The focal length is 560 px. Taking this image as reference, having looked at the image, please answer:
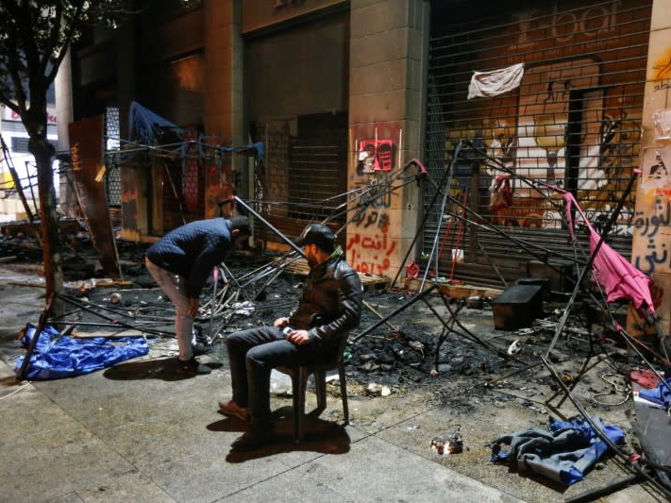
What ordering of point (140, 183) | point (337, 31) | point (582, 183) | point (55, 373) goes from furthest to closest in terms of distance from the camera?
point (140, 183) → point (337, 31) → point (582, 183) → point (55, 373)

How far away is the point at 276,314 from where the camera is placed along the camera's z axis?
8403 millimetres

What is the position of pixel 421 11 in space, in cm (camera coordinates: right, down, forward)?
(153, -428, 1002)

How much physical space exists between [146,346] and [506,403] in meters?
4.00

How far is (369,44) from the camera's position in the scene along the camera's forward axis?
10.4 m

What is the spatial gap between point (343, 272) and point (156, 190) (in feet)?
51.6

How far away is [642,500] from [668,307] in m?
4.07

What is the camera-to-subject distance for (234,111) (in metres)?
14.4

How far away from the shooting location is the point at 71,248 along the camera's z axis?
15119 millimetres

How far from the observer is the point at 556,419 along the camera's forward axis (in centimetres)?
452

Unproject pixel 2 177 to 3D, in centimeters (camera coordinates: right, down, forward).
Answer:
(-2172, -480, 3595)

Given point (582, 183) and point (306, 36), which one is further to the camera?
point (306, 36)

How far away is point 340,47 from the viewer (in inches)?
467

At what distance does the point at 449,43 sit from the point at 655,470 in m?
8.41

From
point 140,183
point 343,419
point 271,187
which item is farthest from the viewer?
point 140,183

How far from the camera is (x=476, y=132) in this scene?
10.2m

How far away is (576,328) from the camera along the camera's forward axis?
7257 millimetres

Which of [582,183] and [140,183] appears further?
[140,183]

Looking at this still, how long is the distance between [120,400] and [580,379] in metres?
4.39

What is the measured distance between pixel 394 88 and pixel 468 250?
3.23 m

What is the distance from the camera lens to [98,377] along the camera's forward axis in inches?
223

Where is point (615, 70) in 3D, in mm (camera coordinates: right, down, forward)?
(4229, -2736, 8537)

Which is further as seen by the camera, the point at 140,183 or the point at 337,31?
the point at 140,183
